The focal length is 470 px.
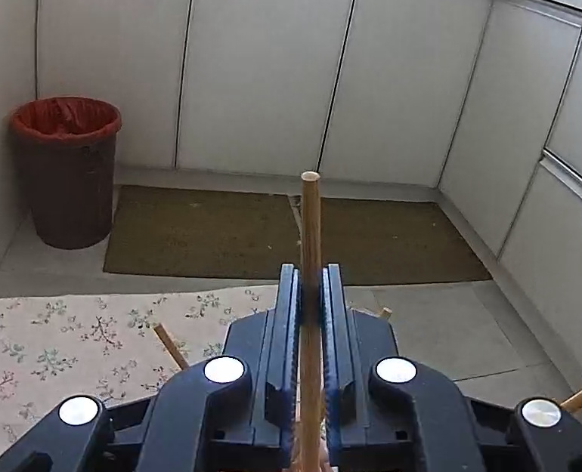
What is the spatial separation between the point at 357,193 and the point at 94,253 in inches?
30.92

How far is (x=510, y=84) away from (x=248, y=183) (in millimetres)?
778

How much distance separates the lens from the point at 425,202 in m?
1.49

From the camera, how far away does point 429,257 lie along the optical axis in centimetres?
125.0

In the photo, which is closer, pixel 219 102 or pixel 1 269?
pixel 1 269

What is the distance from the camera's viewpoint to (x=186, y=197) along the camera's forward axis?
1.29 metres

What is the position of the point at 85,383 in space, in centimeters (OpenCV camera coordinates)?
(-22.9, 17.1, 46.9)

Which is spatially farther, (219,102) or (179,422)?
(219,102)

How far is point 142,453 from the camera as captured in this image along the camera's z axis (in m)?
0.06

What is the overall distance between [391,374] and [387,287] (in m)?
1.07

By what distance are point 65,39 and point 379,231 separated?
99.8cm

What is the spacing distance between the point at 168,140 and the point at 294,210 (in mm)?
408

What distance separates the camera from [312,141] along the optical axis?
1.27 metres

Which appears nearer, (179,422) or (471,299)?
(179,422)

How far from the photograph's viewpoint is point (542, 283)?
0.95 metres

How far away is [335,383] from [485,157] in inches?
48.66

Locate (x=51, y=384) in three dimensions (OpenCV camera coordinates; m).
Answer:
(-0.268, 0.175, 0.457)

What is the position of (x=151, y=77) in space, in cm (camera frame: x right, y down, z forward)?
(-35.6, -38.9, 108.6)

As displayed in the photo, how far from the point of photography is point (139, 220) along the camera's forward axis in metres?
1.17

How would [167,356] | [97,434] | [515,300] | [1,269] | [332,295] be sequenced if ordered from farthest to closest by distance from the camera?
[515,300], [1,269], [167,356], [332,295], [97,434]

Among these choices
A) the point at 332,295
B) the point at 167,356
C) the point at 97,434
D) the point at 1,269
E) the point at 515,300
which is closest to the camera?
the point at 97,434

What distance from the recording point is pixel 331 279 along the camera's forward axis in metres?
0.12

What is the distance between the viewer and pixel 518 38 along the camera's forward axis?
99.3cm
